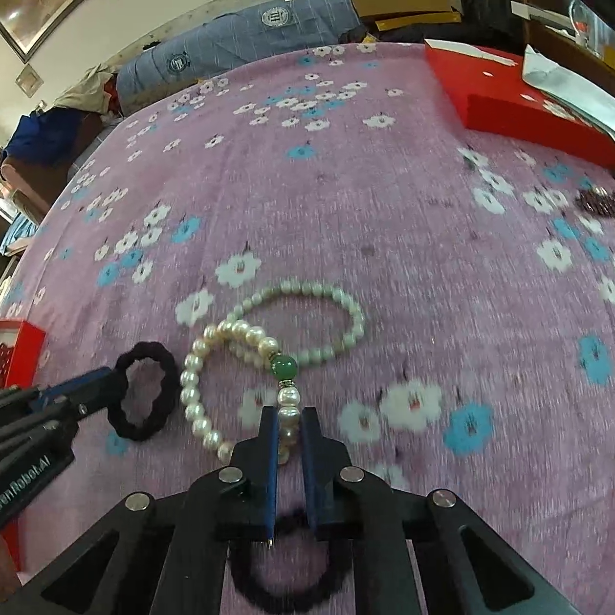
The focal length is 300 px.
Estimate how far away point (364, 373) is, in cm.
13.0
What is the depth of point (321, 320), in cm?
14.5
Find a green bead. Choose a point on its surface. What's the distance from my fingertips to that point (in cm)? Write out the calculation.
Where the fingertips would meet: at (287, 420), depth: about 12.9 cm
Green bead: at (283, 367), depth: about 13.6 cm
Ahead = object depth - fingertip depth = 13.6 - 12.9 = 0.7 cm
Right of the fingertips: about -0.1 cm
Down from the fingertips: about -2.3 cm
Straight-line distance = sqrt(ahead^2 + right^2 + down^2) = sqrt(0.7^2 + (-0.1)^2 + (-2.3)^2) = 2.4 cm
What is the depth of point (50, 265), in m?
0.278
